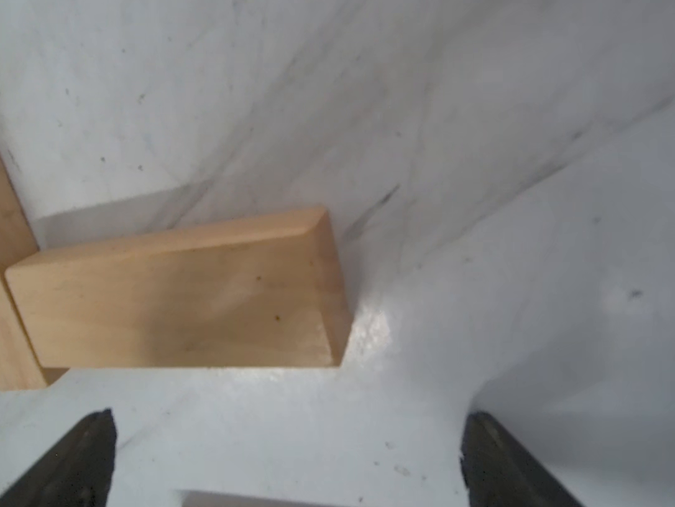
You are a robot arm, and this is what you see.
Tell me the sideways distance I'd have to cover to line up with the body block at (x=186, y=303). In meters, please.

Approximately 0.024 meters left.

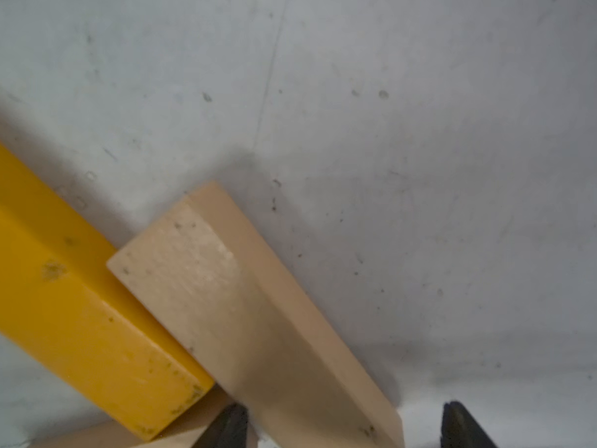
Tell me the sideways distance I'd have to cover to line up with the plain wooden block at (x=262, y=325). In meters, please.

Approximately 0.021 meters left.

